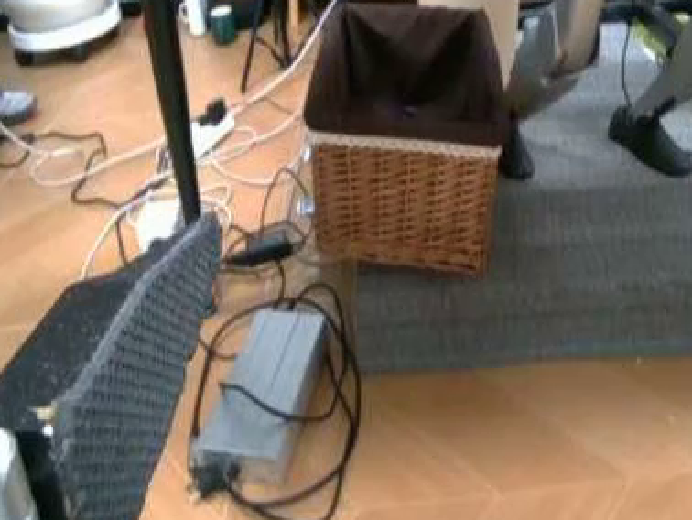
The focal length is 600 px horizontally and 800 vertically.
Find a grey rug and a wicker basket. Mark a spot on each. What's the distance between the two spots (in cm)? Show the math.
Grey rug: at (610, 249), depth ≈ 106.8 cm
Wicker basket: at (400, 202), depth ≈ 98.5 cm
Offset in the image plane ≈ 38.2 cm
Depth offset = 106.8 − 98.5 = 8.3 cm
Total distance = √(offset in the image plane² + depth offset²) = √(38.2² + 8.3²) = 39.1 cm
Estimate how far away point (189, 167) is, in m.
1.021
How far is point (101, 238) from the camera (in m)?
1.389
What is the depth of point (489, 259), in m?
1.065
